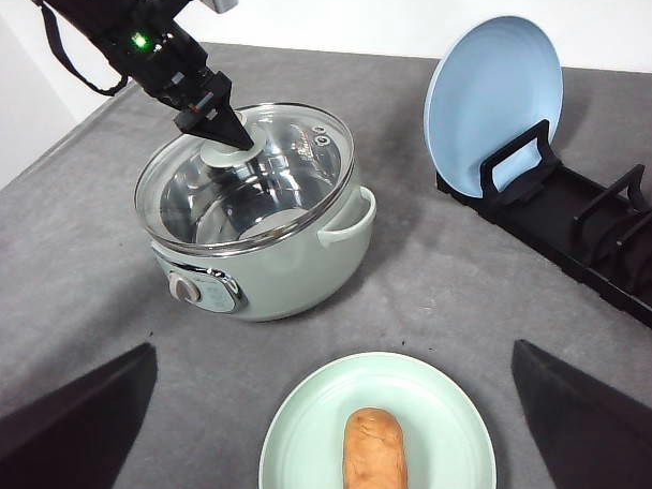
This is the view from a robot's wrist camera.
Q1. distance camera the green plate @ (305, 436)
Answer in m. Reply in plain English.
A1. Seen from the camera, the green plate @ (305, 436) lies at a depth of 0.454 meters.

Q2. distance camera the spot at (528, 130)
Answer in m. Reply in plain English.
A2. Seen from the camera, the spot at (528, 130) lies at a depth of 0.561 meters.

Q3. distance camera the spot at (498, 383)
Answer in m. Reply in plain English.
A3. Seen from the camera, the spot at (498, 383) lies at a depth of 0.454 meters.

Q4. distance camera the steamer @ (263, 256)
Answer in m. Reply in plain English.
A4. Seen from the camera, the steamer @ (263, 256) lies at a depth of 0.455 meters.

